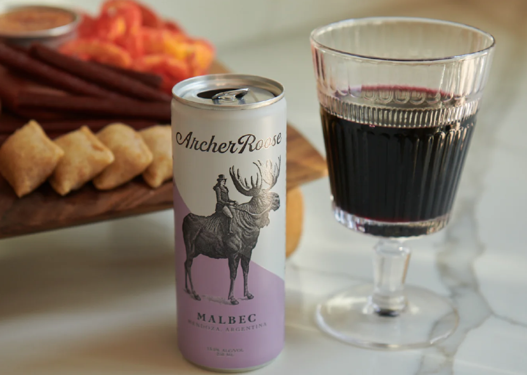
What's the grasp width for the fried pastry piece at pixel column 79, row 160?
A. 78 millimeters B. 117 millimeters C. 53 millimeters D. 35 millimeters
D
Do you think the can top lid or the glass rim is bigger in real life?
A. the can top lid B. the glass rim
B
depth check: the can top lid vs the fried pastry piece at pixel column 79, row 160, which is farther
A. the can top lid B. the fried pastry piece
B
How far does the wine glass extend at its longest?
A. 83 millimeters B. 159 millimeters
B
